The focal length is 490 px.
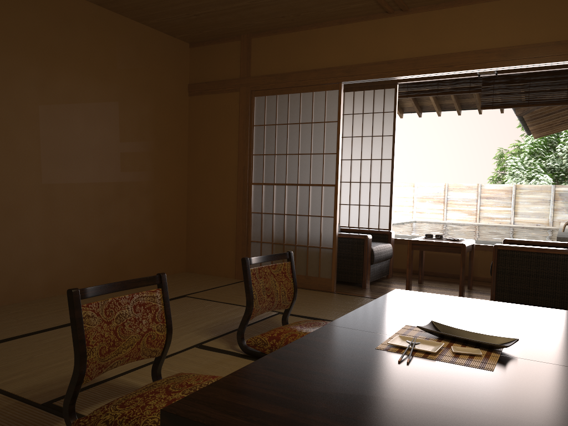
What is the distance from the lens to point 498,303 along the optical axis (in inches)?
104

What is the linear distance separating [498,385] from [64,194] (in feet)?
12.1

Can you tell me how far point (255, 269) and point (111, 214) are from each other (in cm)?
227

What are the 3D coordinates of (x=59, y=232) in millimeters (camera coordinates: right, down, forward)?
(-1871, 82, 4092)

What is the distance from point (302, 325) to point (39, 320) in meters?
1.85

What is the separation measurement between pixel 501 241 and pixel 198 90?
14.9 ft

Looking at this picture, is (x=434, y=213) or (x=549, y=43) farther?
(x=434, y=213)

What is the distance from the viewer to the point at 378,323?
2.16 meters

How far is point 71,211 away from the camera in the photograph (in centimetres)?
418

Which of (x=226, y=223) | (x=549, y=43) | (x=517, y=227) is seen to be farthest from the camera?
(x=517, y=227)

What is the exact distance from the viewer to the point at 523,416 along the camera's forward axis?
1.27 m

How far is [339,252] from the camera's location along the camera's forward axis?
16.2 ft

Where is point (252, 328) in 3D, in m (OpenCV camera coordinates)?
(-0.21, 0.71, 3.30)

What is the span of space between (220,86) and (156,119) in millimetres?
751

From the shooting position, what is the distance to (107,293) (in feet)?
6.31

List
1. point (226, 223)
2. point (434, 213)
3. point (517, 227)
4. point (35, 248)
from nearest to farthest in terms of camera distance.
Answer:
point (35, 248) < point (226, 223) < point (517, 227) < point (434, 213)

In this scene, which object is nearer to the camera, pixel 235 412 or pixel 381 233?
pixel 235 412

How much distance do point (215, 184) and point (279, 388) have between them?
400 centimetres

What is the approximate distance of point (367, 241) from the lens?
4.78 m

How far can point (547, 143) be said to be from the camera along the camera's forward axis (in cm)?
1454

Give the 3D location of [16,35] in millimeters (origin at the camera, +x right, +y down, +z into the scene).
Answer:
(-2007, -1402, 3687)

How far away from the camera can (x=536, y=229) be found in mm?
9735

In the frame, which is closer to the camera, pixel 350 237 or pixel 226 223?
pixel 350 237
